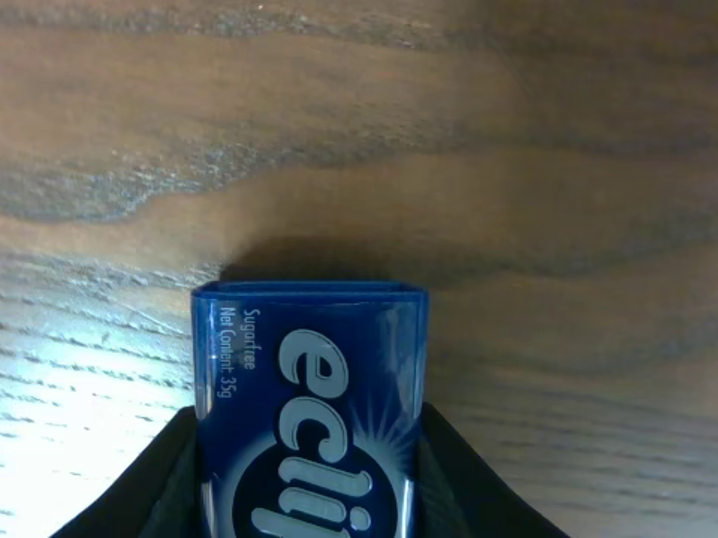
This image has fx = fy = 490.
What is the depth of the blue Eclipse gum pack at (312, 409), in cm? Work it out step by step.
True span ≈ 3.5 cm
Edges: (196, 409), (419, 409)
Span in the image = 419 - 196 = 223 px
Distance = focal length × true span / span in the image = 490 × 3.5 / 223 = 7.7 cm
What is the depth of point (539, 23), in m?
0.093
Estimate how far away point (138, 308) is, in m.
0.098
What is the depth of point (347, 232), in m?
0.096
